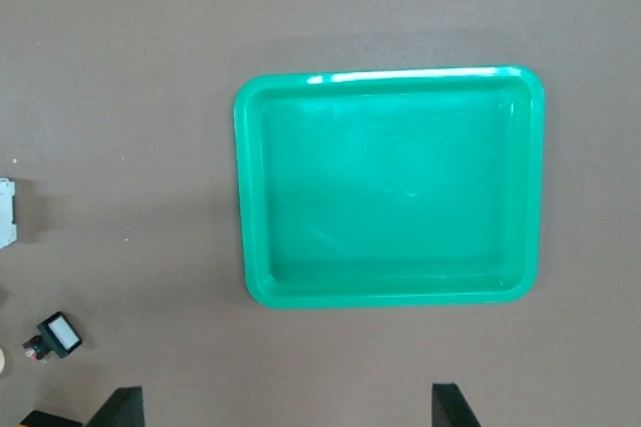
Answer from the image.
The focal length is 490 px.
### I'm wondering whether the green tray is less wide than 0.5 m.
yes

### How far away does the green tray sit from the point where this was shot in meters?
It's roughly 0.564 m from the lens.

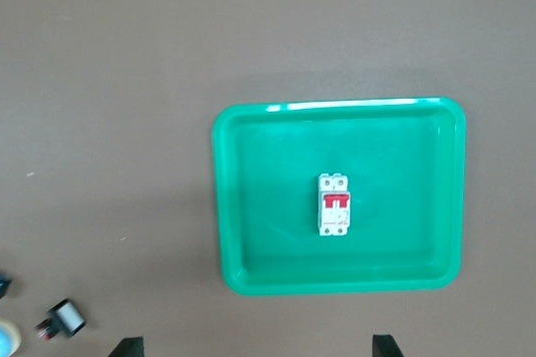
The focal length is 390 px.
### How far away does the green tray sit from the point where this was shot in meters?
It's roughly 0.534 m from the lens.

